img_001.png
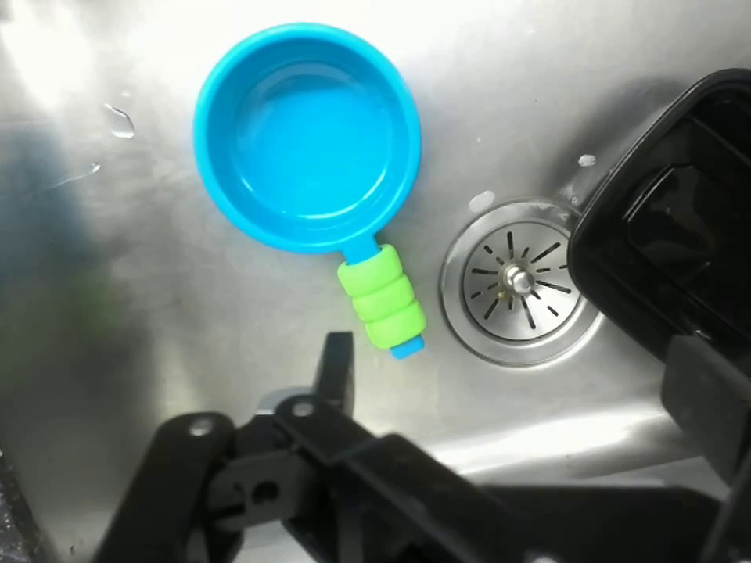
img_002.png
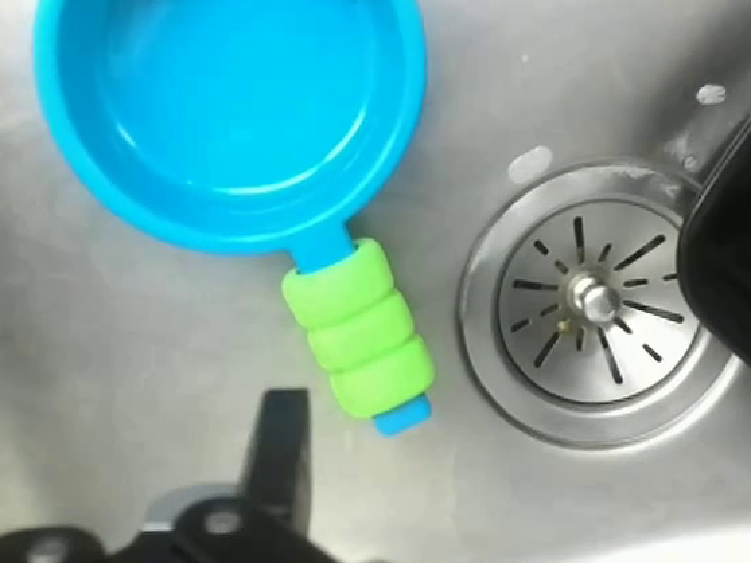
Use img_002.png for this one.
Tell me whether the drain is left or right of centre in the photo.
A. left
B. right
B. right
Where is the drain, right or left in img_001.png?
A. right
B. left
A. right
